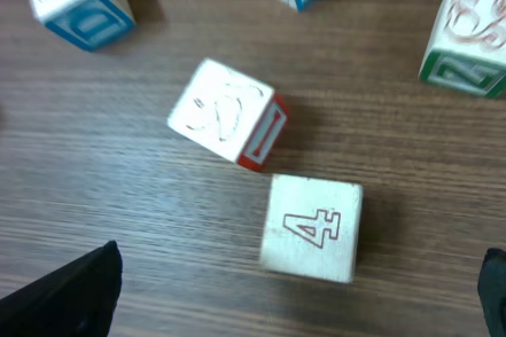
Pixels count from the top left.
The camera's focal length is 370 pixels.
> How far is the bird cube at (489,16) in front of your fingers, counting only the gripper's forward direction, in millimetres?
approx. 56 millimetres
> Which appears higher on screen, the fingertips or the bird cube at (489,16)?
the bird cube at (489,16)
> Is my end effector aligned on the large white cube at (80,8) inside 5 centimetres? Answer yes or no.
no
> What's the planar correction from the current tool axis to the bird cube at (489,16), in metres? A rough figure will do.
right: 0.06 metres / up: 0.05 metres
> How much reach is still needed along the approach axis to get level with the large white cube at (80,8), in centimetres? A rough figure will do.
approx. 9 centimetres
